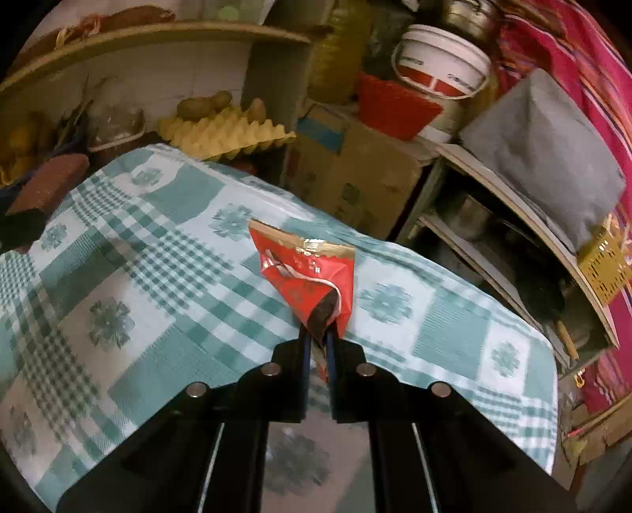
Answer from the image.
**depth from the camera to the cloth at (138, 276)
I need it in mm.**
161 millimetres

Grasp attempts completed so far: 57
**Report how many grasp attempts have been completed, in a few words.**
57 grasp attempts

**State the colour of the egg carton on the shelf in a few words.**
Pale yellow

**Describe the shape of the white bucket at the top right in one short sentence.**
It is round and tapers slightly toward the bottom.

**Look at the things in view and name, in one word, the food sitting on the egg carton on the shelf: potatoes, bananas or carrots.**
Potatoes

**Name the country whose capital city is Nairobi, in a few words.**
Kenya

